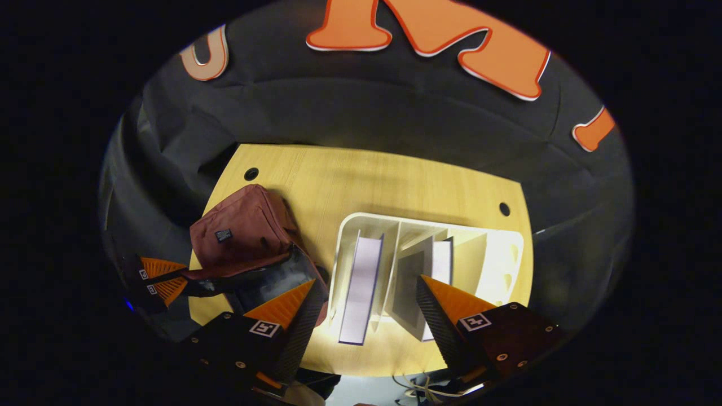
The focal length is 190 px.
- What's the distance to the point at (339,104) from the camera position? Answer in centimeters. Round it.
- It's 31 cm away.
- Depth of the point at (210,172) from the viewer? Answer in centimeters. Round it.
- The depth is 50 cm.
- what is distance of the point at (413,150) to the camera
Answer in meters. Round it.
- It's roughly 0.48 m from the lens.
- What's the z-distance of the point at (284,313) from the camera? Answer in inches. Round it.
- Depth: 3 in.
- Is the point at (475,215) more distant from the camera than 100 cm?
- No.
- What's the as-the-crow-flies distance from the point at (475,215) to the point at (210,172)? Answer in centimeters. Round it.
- approx 95 cm
